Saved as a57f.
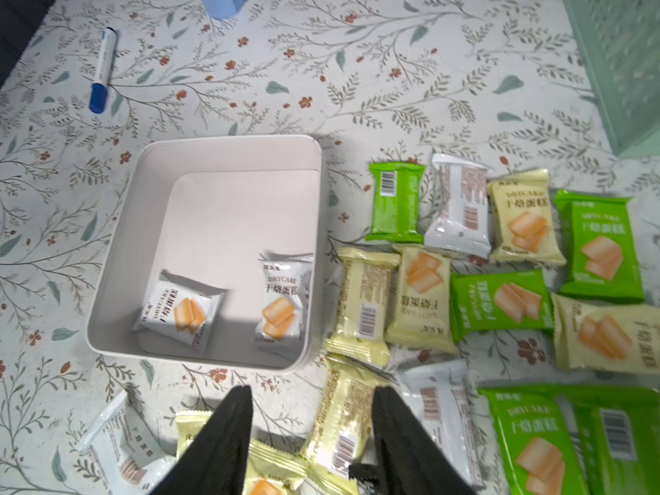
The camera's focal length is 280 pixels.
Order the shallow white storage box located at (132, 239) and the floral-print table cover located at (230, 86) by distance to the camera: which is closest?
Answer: the shallow white storage box
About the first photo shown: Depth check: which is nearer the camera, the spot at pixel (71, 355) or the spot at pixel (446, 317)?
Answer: the spot at pixel (446, 317)
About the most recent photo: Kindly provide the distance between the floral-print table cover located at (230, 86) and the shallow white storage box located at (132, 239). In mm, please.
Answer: 224 millimeters
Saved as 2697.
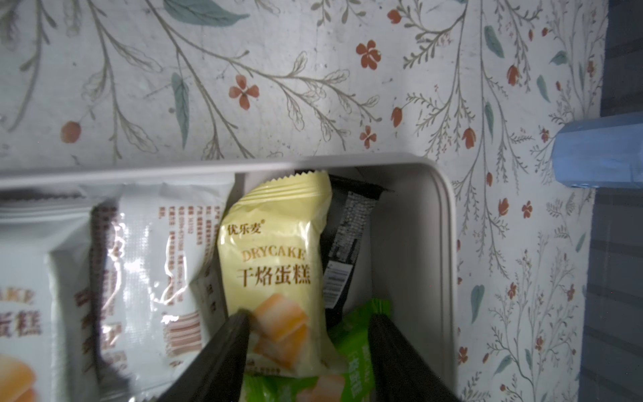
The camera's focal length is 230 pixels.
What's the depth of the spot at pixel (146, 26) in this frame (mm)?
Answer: 97 millimeters
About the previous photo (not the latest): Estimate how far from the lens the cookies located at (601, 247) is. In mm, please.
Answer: 237 millimeters
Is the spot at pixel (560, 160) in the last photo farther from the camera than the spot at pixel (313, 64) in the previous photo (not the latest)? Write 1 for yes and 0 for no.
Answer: 0
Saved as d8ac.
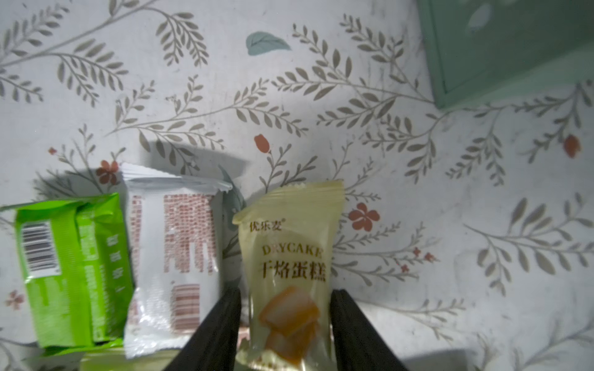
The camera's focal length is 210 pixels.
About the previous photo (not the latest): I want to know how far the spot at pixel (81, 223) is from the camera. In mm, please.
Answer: 76 millimeters
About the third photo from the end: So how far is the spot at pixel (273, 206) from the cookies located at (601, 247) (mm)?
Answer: 287 millimeters
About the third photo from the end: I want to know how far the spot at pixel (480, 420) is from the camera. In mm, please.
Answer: 222 millimeters
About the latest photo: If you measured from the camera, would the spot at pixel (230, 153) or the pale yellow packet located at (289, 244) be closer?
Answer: the pale yellow packet located at (289, 244)
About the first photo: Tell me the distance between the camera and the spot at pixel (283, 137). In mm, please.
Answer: 250 millimeters
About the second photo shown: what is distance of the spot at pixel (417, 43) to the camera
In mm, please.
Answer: 157 millimeters
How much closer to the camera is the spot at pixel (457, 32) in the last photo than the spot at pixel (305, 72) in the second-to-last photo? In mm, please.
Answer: 39 millimeters
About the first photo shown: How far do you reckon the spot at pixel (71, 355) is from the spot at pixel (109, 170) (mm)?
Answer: 206 millimeters
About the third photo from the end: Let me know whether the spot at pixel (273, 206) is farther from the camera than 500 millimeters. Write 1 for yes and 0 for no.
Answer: 0
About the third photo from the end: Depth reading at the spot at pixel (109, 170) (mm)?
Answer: 336 millimeters
